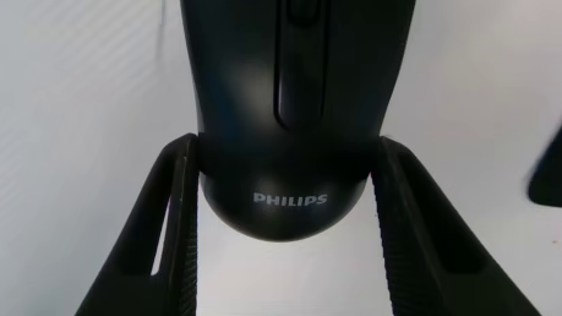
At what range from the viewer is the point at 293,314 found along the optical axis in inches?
11.18

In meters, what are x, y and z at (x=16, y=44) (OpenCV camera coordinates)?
(-0.120, -0.052, 0.171)

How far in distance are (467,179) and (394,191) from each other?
0.507 ft

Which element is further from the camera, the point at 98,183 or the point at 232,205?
the point at 98,183

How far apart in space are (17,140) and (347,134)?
17.9cm

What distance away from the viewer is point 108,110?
192 millimetres

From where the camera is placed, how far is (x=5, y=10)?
0.536 feet

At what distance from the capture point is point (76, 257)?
240 mm

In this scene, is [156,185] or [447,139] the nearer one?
[156,185]

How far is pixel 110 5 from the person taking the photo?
16.7 cm

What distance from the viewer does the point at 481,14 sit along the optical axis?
0.184 meters

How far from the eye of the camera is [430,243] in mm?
85

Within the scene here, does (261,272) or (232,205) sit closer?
(232,205)

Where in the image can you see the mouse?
(284,81)

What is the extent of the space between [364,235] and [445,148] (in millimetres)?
71

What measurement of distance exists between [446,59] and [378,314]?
189 mm

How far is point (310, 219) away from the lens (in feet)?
0.367

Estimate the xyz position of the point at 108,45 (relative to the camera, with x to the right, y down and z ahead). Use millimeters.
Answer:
(-79, -51, 175)
